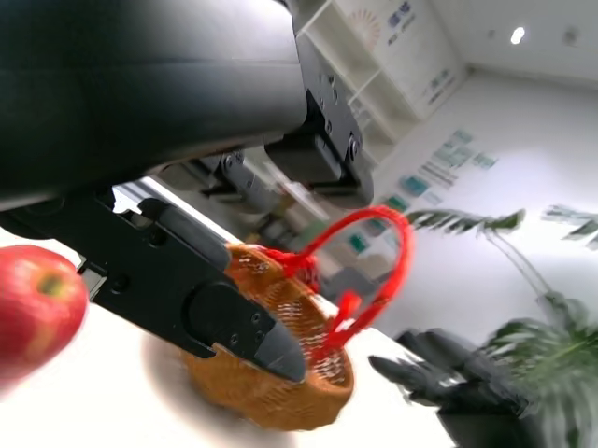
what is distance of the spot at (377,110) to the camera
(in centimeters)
402.2 cm
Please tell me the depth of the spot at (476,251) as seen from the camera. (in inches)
113.7 in
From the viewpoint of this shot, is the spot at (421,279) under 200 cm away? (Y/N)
N
